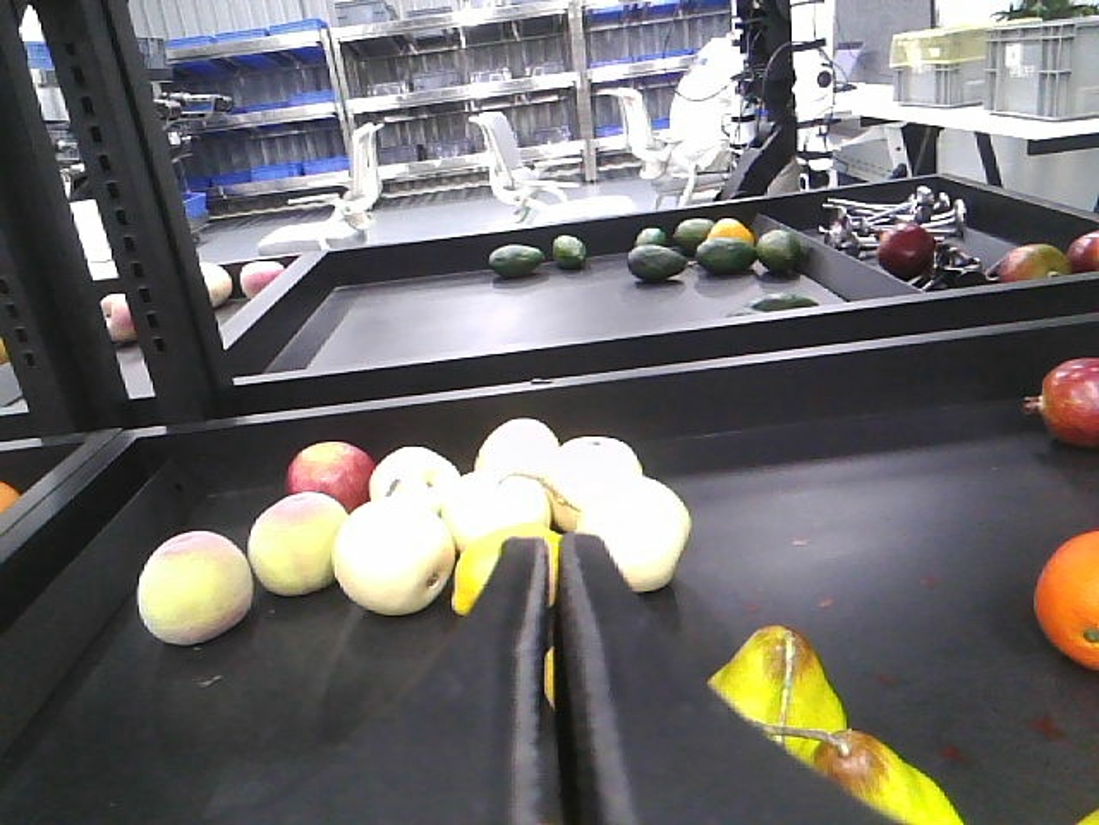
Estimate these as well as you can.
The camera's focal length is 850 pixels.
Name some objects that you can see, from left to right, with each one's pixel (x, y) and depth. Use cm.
- red apple: [255, 275], 153.7 cm
- red apple: [342, 471], 72.4 cm
- green avocado: [507, 260], 150.4 cm
- green avocado: [569, 251], 151.9 cm
- green avocado: [649, 262], 136.7 cm
- green avocado: [655, 234], 151.3 cm
- green avocado: [691, 232], 148.9 cm
- green avocado: [716, 255], 136.7 cm
- orange fruit: [725, 227], 141.3 cm
- green avocado: [773, 301], 105.0 cm
- red apple: [907, 250], 119.3 cm
- gray plastic crate: [960, 83], 257.6 cm
- gray plastic crate: [1050, 71], 203.3 cm
- orange fruit: [1067, 590], 47.0 cm
- red apple: [1082, 255], 101.8 cm

